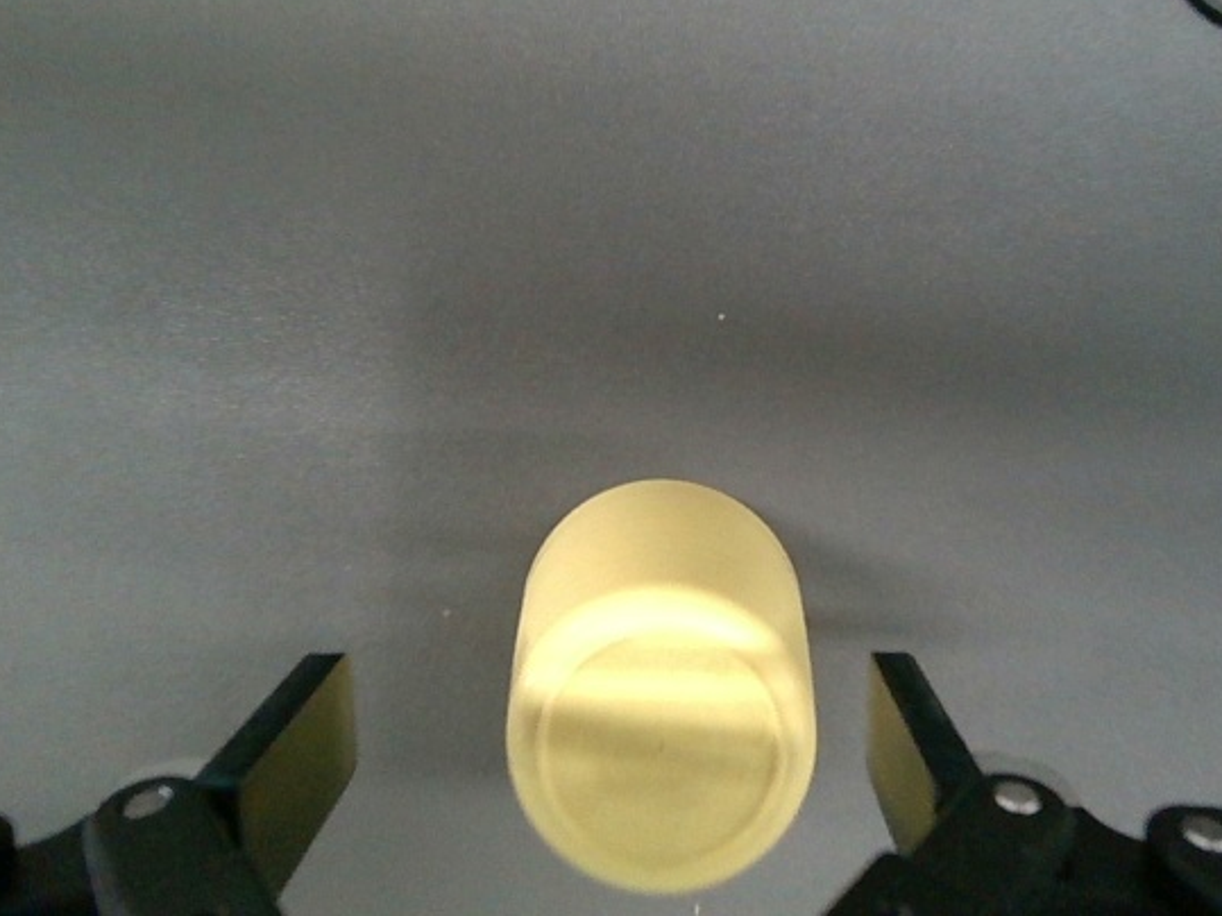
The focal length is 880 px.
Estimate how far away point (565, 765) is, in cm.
15.5
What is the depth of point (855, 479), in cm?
23.9
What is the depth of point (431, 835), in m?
0.24
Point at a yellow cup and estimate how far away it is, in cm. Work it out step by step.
Position in the image: (660, 701)
Edge pixels: (513, 687), (810, 687)
Span in the image = 810 - 513 = 297 px
Physical span ≈ 5.5 cm
Depth = focal length * physical span / span in the image = 880 * 5.5 / 297 = 16.3 cm
